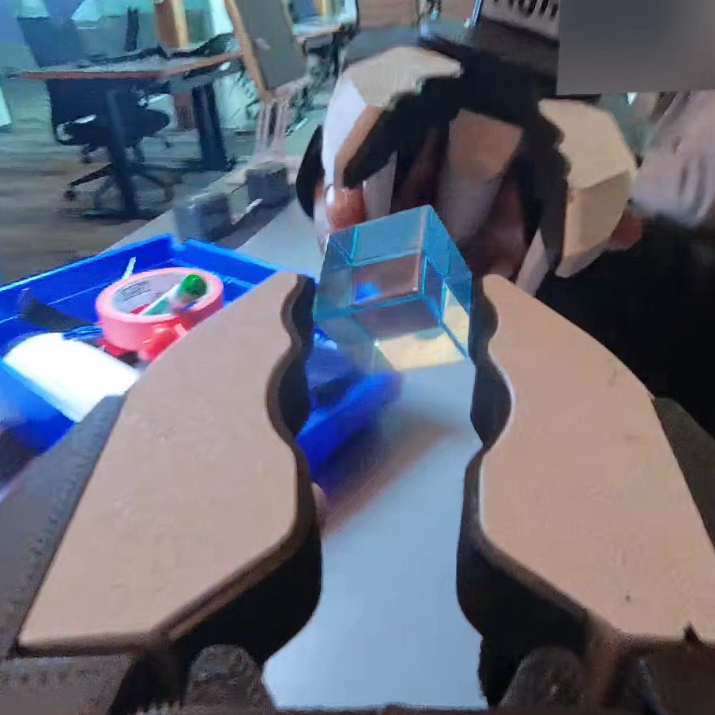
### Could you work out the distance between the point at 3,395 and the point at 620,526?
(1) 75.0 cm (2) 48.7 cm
2

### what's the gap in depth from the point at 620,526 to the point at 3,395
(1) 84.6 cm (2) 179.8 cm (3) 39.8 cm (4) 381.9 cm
3

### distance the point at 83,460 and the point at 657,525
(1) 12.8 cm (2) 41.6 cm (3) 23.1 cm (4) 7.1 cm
4

